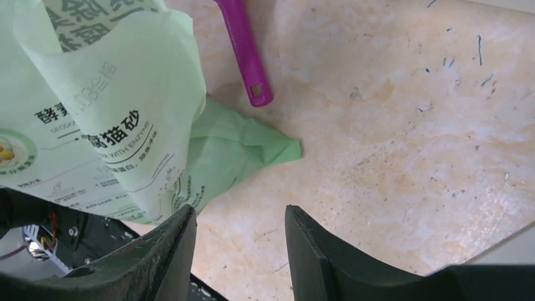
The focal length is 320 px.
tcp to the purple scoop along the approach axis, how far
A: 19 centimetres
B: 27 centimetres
A: 19 centimetres
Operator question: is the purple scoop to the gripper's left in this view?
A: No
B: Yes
A: No
